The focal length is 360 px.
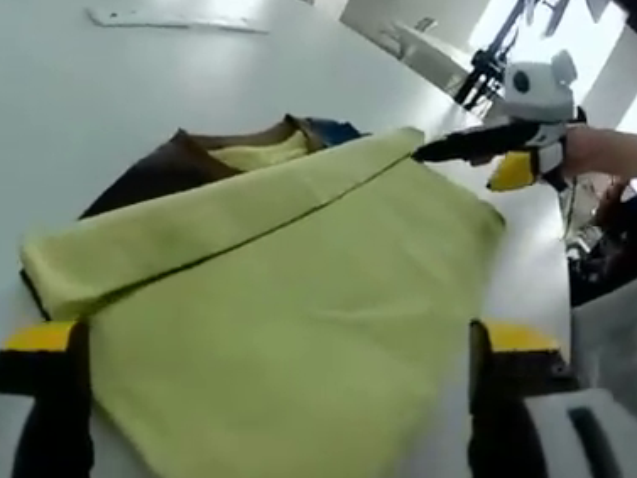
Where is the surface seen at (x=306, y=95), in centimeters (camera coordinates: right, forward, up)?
(-1.1, 37.1, 15.8)

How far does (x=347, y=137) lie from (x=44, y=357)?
0.990ft

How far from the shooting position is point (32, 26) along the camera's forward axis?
0.219 meters

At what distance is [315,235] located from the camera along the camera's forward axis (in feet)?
0.722

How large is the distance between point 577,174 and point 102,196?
1.473 ft

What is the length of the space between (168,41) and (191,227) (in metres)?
0.271

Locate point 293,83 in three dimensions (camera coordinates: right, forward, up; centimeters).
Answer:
(-2.7, 37.6, 17.5)

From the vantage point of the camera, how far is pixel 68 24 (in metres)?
0.249

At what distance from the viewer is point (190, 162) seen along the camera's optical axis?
0.201 metres

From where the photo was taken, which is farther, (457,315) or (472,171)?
(472,171)

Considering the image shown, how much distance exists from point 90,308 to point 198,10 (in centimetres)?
48.1

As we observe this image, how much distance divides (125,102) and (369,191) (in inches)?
7.97

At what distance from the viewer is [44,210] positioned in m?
0.138

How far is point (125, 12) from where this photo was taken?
319 millimetres

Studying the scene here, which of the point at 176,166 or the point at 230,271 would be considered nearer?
the point at 230,271

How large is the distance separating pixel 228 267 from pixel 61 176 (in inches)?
4.17

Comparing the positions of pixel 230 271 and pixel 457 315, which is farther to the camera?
pixel 457 315

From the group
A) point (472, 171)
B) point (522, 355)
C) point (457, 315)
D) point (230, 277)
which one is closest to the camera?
point (522, 355)

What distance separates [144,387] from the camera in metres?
0.115

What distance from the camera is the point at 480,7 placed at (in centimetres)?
372.7

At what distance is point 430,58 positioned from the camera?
85.70 inches

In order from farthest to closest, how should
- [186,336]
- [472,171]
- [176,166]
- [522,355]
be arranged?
[472,171], [176,166], [186,336], [522,355]

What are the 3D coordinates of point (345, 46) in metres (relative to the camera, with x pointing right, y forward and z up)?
(0.062, 0.630, 0.376)
